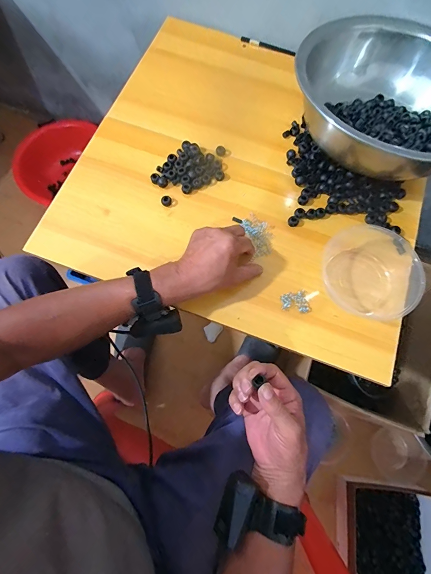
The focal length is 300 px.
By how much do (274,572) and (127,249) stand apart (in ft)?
1.457

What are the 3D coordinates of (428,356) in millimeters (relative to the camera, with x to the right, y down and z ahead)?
(522, 169, 746)

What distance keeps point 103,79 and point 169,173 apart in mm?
565

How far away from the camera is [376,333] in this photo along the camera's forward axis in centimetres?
45.0

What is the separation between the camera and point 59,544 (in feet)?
0.862

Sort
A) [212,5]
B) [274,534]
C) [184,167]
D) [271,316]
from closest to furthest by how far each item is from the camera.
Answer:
[274,534], [271,316], [184,167], [212,5]

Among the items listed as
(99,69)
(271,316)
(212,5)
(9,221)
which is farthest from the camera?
(9,221)

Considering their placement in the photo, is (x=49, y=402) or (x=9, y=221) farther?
(x=9, y=221)

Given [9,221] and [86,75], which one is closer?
[86,75]

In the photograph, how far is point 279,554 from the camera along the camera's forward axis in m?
0.331

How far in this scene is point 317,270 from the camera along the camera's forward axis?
1.570 ft

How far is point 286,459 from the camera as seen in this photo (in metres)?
0.348

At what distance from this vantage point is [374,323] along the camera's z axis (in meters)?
0.453

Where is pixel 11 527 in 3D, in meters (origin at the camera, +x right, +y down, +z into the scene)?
(-0.168, 0.198, 0.249)

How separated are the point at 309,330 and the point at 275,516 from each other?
0.233m

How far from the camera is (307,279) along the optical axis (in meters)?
0.473

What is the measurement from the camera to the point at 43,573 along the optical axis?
23.3 centimetres

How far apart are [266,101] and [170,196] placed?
264 mm

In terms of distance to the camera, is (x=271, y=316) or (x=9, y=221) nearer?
(x=271, y=316)

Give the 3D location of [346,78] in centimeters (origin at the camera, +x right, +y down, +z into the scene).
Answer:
(22.0, -35.0, 50.6)

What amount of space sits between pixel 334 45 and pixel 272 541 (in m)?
0.685

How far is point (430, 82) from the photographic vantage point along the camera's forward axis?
473mm

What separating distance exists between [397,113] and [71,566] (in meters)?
0.730
